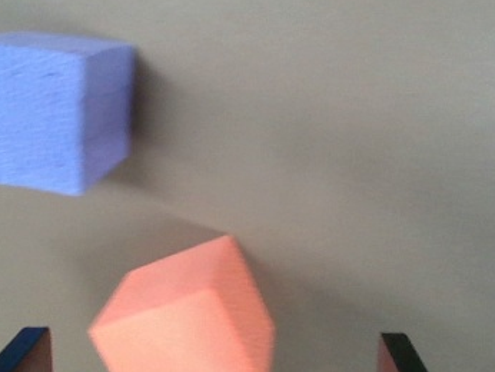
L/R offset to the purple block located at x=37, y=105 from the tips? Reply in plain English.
Centering the tool tip on the purple block located at x=37, y=105 calls for a sideways translation of 7.6 cm left.
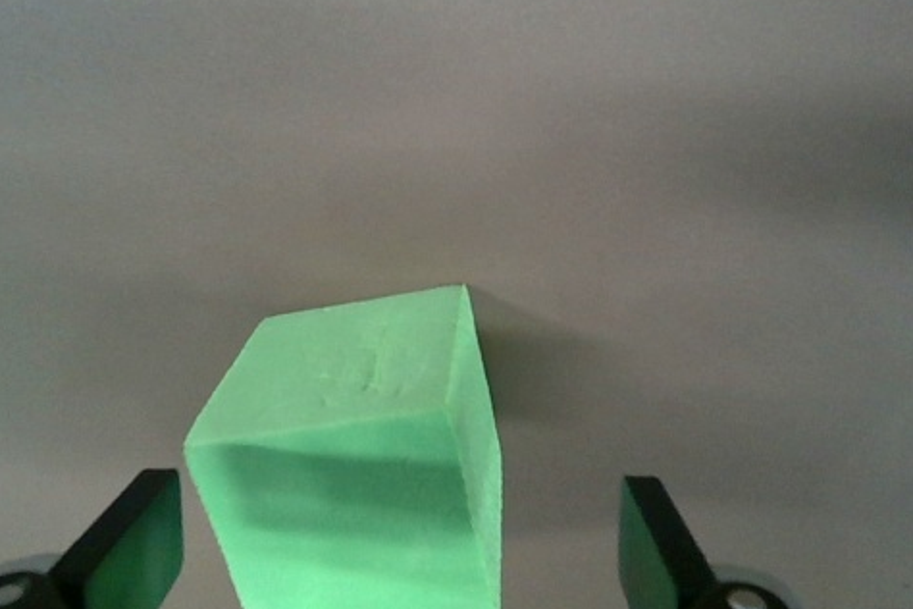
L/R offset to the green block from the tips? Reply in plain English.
Centering the tool tip on the green block calls for a sideways translation of 1.0 cm left.
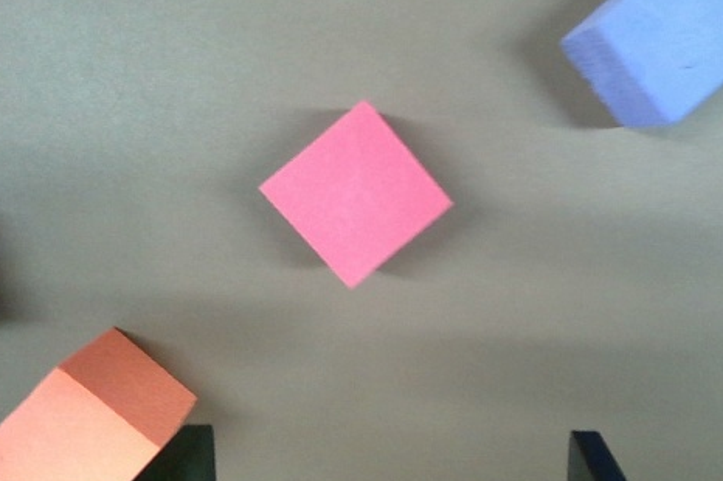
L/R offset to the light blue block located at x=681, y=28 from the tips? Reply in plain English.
Centering the tool tip on the light blue block located at x=681, y=28 calls for a sideways translation of 12.1 cm right.
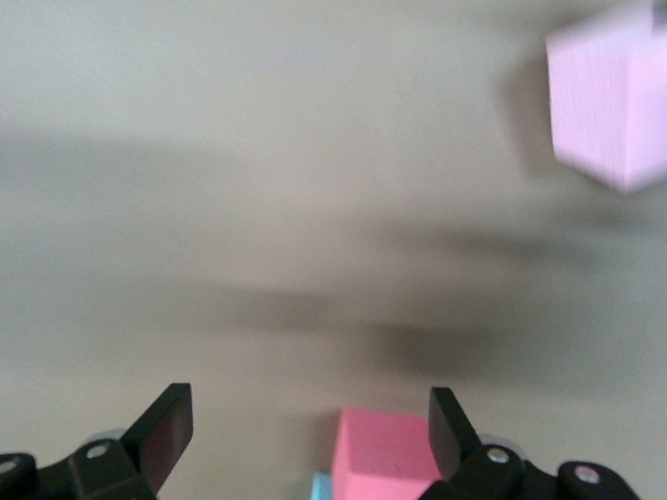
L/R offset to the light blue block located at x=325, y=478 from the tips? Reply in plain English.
Centering the tool tip on the light blue block located at x=325, y=478 calls for a sideways translation of 0.2 cm right.
